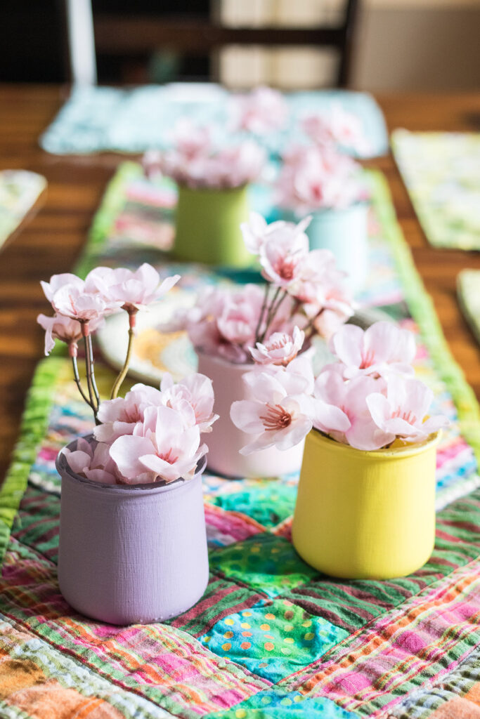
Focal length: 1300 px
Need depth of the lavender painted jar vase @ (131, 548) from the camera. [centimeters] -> 65.7 cm
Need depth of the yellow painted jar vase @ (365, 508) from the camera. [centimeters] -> 68.8 cm
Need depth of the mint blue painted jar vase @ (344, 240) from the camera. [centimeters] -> 107.0 cm
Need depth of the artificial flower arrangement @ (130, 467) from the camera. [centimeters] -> 64.0 cm
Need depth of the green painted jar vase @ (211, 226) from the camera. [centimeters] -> 114.2 cm
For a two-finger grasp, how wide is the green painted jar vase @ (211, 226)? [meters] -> 0.067 m
